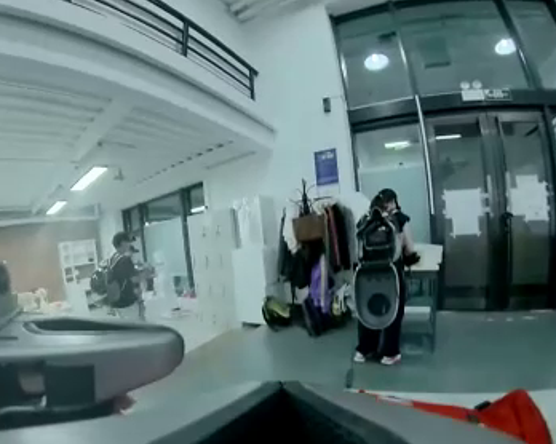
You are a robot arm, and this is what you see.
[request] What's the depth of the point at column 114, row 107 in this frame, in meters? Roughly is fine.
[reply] 2.05 meters
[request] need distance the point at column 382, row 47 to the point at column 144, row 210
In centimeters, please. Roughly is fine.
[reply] 553 centimeters
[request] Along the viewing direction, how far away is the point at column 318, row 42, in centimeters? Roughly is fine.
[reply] 311 centimeters
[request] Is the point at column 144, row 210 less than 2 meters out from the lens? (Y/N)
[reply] N
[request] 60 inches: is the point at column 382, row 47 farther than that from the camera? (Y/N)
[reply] Y
